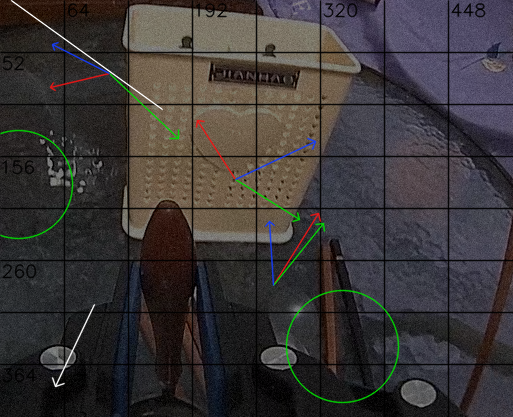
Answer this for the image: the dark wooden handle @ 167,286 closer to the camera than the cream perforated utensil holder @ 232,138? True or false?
true
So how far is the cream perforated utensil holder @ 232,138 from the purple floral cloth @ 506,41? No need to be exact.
776 millimeters
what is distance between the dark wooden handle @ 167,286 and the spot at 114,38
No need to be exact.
555 millimeters
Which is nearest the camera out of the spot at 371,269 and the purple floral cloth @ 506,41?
the spot at 371,269
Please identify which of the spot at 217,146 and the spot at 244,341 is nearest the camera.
the spot at 244,341
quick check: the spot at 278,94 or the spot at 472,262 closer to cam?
the spot at 278,94
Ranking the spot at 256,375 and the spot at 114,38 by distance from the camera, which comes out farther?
the spot at 114,38
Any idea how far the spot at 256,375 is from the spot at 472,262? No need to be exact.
381 millimeters
